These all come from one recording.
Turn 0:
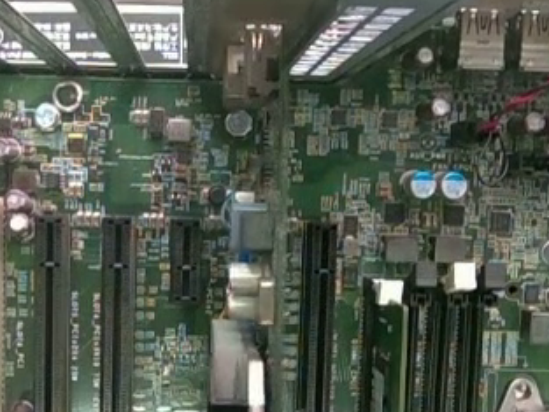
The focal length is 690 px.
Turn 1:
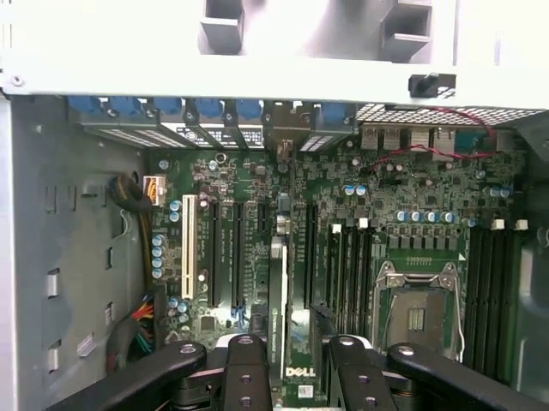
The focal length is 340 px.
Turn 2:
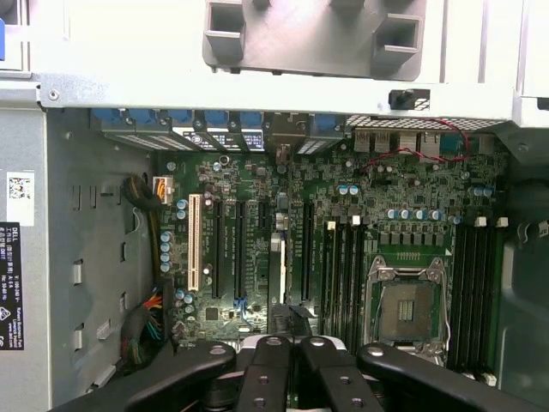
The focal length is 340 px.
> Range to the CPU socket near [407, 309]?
It's roughly 31.6 centimetres from the lens.
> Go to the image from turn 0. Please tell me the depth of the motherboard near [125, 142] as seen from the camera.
Close to 21.0 centimetres.
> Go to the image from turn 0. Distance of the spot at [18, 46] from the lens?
Its depth is about 17.0 centimetres.
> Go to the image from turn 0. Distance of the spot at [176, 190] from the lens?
Roughly 21.2 centimetres.
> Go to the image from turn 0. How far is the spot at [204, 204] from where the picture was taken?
Close to 21.3 centimetres.
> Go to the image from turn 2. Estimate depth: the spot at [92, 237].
Roughly 20.6 centimetres.
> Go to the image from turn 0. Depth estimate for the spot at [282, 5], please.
About 12.5 centimetres.
